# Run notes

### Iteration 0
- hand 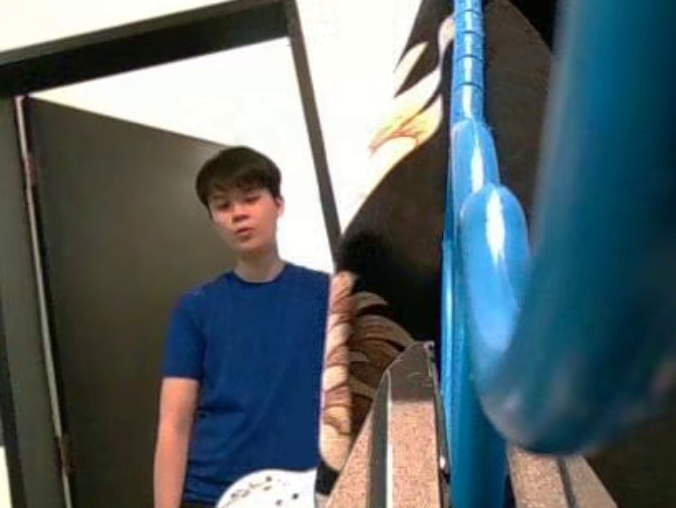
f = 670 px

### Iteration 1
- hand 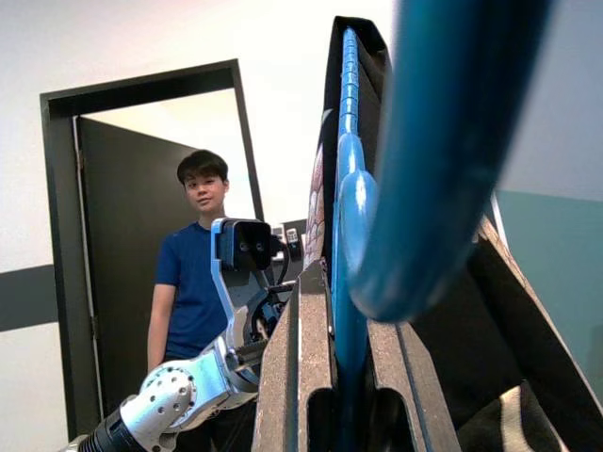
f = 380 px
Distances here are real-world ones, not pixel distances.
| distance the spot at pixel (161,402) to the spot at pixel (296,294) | 28.8 centimetres |
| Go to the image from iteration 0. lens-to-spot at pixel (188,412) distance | 118.4 centimetres |
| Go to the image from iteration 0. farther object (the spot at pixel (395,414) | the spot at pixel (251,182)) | the spot at pixel (251,182) |
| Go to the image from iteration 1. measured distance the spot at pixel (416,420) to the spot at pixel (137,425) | 31.8 centimetres |
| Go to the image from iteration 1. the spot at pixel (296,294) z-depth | 8.3 centimetres |
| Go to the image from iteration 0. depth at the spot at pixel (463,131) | 10.1 centimetres |
